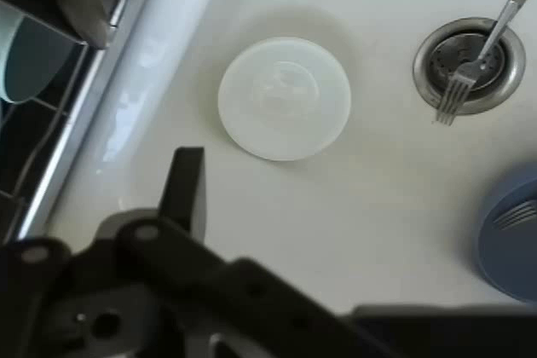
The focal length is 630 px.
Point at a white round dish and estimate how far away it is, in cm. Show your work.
Pixel: (284, 99)
Endpoints: (216, 99), (351, 99)
Span in the image = 351 - 216 = 135 px
Physical span: about 13.9 cm
Distance = focal length * physical span / span in the image = 630 * 13.9 / 135 = 64.9 cm
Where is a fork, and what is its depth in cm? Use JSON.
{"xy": [496, 34], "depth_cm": 64.0}
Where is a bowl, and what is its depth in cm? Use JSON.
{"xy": [530, 256], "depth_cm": 70.1}
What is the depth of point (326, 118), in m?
0.655
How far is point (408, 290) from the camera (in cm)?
76.6
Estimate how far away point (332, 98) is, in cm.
64.6
